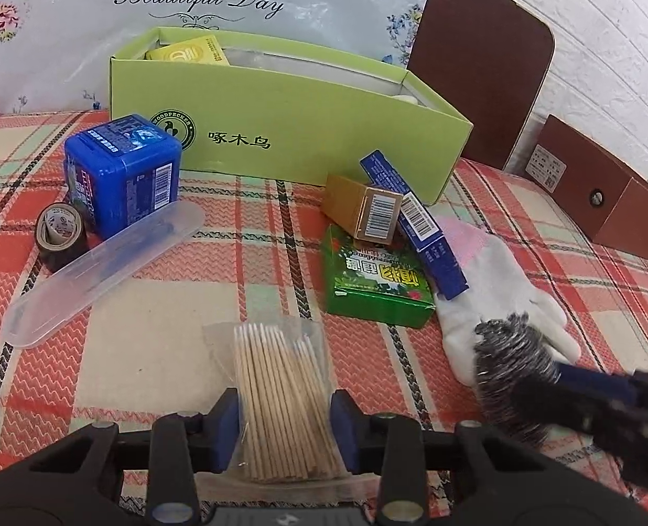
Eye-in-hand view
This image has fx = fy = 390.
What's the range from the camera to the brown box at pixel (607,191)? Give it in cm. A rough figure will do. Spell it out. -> Forty-one centimetres
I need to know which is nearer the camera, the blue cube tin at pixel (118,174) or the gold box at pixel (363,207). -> The blue cube tin
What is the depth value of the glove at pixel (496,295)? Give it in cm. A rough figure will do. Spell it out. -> Twenty-five centimetres
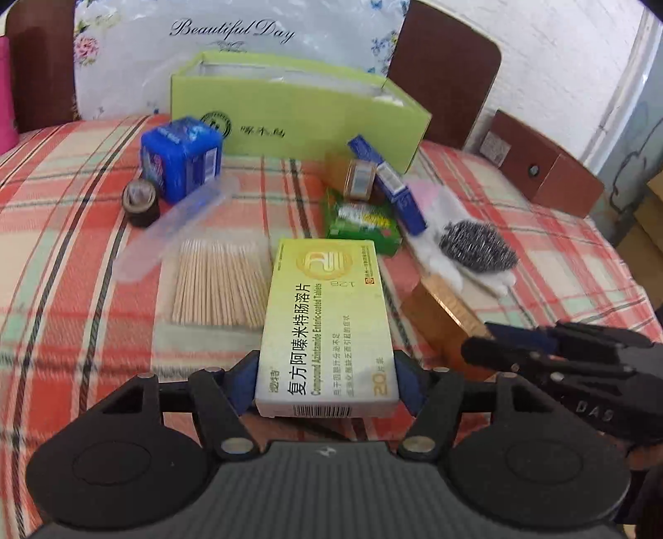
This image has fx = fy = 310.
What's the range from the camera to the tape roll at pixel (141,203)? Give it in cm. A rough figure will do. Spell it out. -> Twenty centimetres
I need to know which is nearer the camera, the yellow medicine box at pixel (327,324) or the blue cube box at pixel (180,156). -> The yellow medicine box
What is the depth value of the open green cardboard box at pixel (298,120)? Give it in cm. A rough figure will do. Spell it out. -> Twenty-eight centimetres
